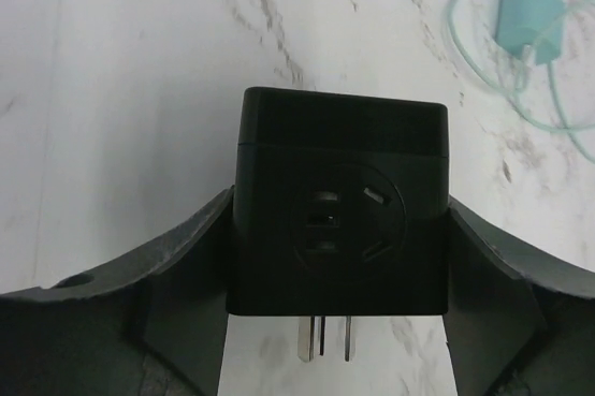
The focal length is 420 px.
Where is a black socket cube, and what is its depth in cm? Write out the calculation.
Position in the image: (337, 230)
Opposite edges: (336, 314), (339, 94)
Apparent size = sqrt((339 - 336)^2 + (314 - 94)^2) = 220 px
Physical size ≈ 5.9 cm
Distance = focal length * physical size / apparent size = 420 * 5.9 / 220 = 11.3 cm
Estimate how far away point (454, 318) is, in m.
0.112
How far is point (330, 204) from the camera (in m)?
0.113
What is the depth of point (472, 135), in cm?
25.2
